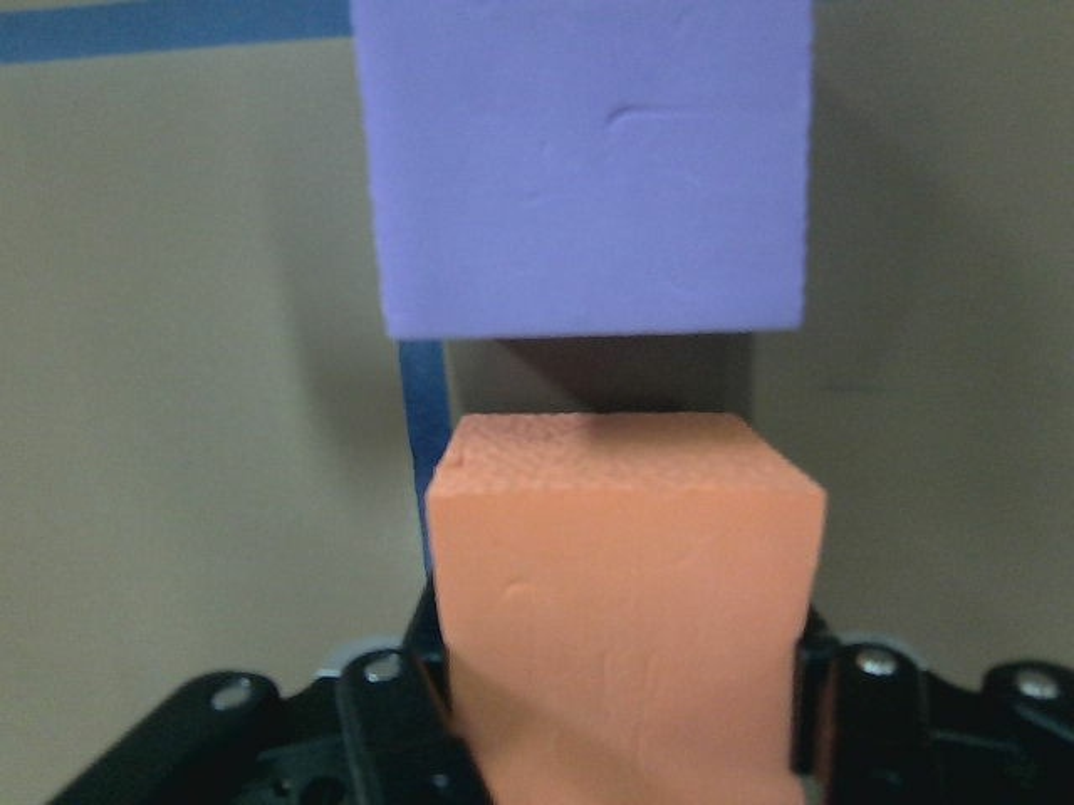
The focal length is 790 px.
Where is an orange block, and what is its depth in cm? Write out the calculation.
Location: (621, 586)
Opposite edges: (438, 609), (806, 609)
Apparent size = 806 - 438 = 368 px
True size ≈ 5.6 cm
Depth = focal length * true size / apparent size = 790 * 5.6 / 368 = 12.0 cm
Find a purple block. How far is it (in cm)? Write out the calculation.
Location: (579, 170)
Opposite edges: (368, 170), (808, 170)
Apparent size = 808 - 368 = 440 px
True size ≈ 5.9 cm
Depth = focal length * true size / apparent size = 790 * 5.9 / 440 = 10.6 cm
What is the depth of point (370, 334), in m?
0.174
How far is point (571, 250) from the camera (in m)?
0.108
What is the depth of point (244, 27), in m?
0.160
